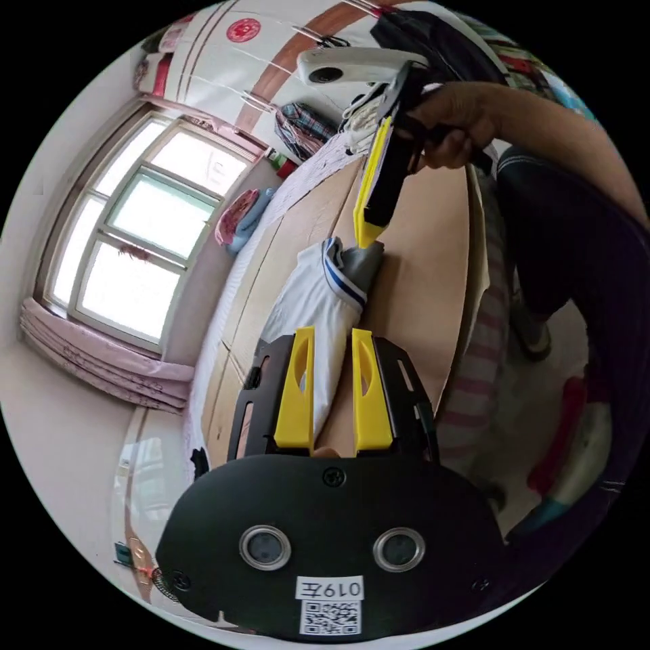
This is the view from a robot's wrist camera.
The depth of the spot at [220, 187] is 2.65 meters.
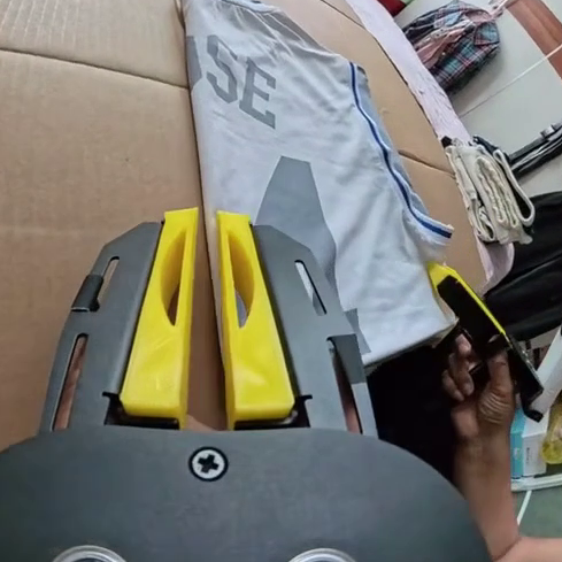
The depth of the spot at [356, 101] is 0.59 meters.
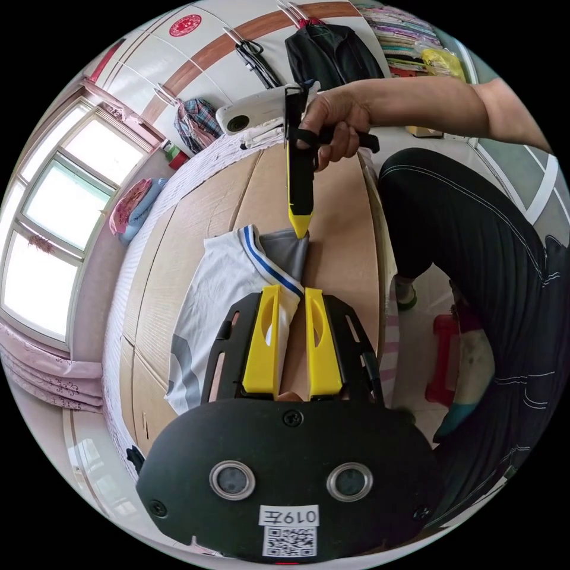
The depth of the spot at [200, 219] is 0.58 meters.
